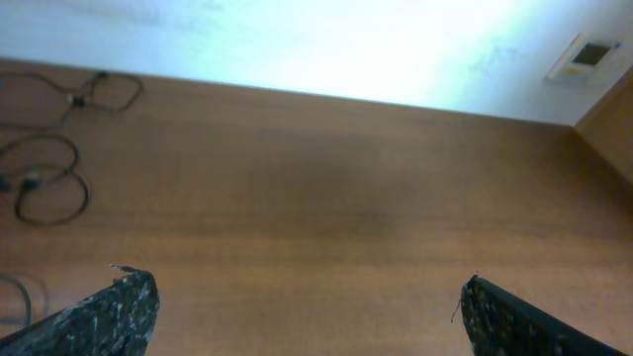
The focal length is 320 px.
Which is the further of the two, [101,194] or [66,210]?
[101,194]

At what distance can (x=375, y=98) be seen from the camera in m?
0.851

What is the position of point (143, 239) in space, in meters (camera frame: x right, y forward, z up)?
(-0.247, 0.455, -0.087)

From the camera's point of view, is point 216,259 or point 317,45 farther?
point 317,45

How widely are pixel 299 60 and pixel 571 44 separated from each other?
0.686m

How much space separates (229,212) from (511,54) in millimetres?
785

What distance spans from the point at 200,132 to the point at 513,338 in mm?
632

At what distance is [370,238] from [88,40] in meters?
0.688

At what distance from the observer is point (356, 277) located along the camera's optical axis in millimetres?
488

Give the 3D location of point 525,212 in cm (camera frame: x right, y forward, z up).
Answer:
(44.4, 67.9, -7.2)

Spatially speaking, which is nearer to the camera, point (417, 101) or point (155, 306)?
point (155, 306)

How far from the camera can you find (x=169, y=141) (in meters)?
0.594

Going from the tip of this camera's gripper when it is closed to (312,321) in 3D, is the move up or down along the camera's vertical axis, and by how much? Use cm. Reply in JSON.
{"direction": "down", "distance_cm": 15.8}

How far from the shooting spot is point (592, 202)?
760 mm

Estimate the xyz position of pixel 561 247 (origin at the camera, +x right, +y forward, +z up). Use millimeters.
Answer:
(482, 628, -137)

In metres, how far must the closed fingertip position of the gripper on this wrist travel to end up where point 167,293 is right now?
0.389

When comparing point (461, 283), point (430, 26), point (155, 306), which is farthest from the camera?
point (430, 26)

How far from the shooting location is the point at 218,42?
69.1 cm

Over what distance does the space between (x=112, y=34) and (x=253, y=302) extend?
61.1 centimetres

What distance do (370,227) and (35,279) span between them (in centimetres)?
47.1

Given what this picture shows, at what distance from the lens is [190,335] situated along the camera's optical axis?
0.385 m

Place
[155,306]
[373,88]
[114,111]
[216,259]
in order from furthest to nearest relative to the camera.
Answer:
[373,88], [114,111], [216,259], [155,306]

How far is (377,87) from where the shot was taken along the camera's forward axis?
826 mm

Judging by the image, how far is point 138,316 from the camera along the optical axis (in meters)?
0.085

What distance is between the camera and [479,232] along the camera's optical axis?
0.608 m

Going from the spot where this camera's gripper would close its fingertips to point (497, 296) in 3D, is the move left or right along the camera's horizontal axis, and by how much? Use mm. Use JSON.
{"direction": "right", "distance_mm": 47}

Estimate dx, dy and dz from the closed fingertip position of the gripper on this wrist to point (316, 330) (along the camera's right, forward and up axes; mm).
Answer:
(-1, 326, -167)
